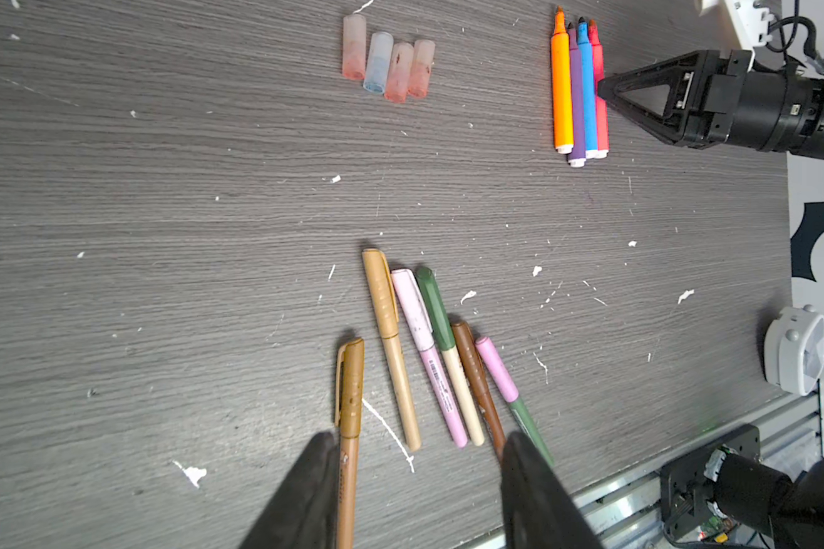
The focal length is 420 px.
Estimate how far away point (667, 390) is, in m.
0.460
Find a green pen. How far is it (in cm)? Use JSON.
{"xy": [491, 357], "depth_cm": 32.2}
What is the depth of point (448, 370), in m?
0.311
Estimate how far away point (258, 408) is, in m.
0.254
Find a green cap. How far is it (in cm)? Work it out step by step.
Position in the image: (428, 287)
Opposite edges: (422, 266), (447, 350)
Size in pixels = √((447 - 422)² + (350 - 266)²) = 88 px
True size ≈ 6.0 cm
Distance = focal length · true size / size in pixels = 420 · 6.0 / 88 = 28.6 cm
